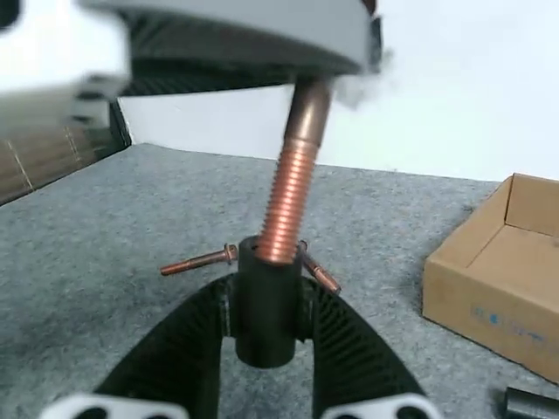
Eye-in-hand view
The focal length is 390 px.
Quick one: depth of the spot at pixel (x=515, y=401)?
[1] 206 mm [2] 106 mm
[1]
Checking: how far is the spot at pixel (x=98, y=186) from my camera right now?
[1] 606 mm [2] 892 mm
[1]
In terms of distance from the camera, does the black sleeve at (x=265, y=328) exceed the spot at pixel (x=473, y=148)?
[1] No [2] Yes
[1]
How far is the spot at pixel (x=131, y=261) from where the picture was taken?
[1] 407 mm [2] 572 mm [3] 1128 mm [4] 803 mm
[1]
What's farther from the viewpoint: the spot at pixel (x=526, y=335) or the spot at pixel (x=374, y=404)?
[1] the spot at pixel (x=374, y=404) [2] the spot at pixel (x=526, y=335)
[2]
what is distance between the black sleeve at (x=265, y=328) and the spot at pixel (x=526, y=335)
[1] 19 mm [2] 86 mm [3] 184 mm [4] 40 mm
[3]
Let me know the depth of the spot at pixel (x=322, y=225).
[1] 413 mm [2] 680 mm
[1]
